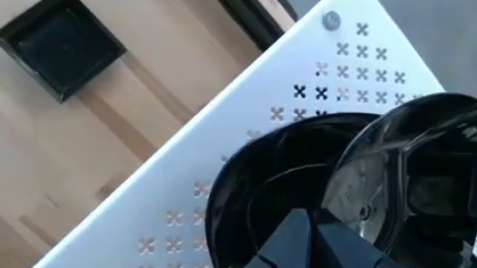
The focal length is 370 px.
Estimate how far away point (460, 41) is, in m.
1.579
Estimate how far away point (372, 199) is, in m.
0.132
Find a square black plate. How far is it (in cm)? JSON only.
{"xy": [56, 39], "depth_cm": 27.4}
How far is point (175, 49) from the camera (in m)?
0.310
